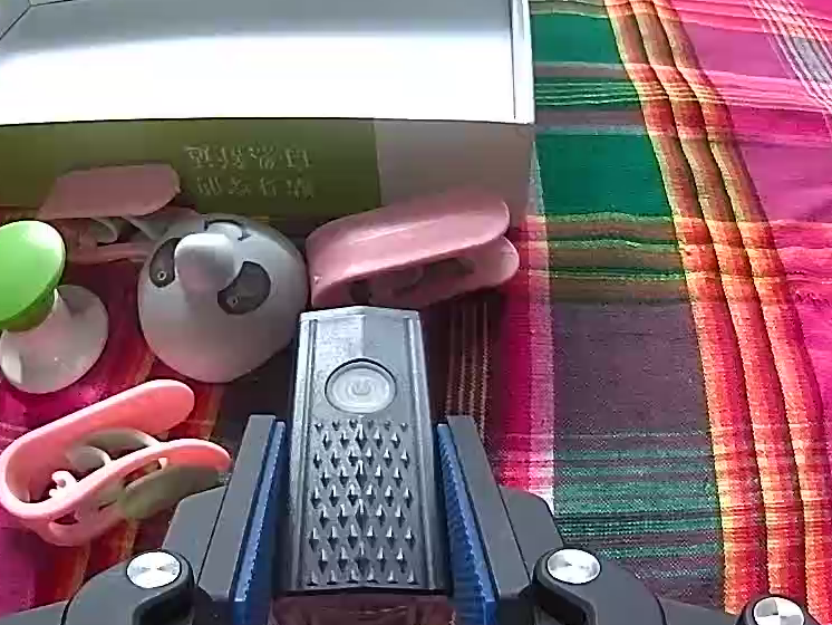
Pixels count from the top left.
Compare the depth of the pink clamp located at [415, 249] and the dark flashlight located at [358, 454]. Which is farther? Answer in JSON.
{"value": "pink clamp"}
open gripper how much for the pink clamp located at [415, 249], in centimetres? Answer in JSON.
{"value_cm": 2.5}
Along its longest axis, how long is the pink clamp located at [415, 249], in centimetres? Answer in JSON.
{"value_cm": 4.5}
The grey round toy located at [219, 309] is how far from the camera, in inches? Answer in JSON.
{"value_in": 6.0}
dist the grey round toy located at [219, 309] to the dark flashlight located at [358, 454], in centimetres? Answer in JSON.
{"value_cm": 5.9}
